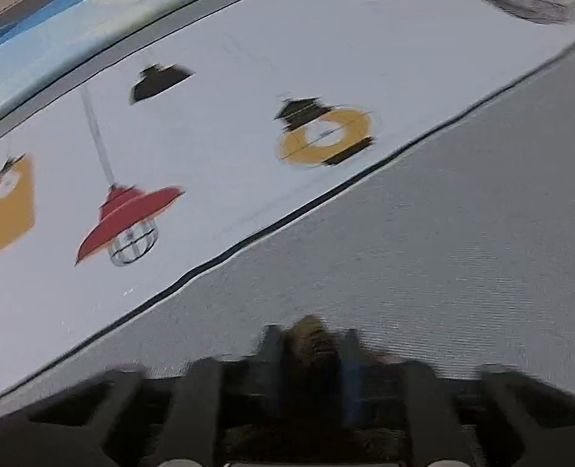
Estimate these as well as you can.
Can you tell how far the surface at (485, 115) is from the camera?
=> about 23.3 cm
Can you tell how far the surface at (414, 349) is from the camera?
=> about 16.5 cm
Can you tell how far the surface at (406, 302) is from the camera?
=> about 18.0 cm
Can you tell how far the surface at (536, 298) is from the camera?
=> about 16.1 cm
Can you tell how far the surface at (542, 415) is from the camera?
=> about 6.9 cm
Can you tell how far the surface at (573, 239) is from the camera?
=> about 17.0 cm
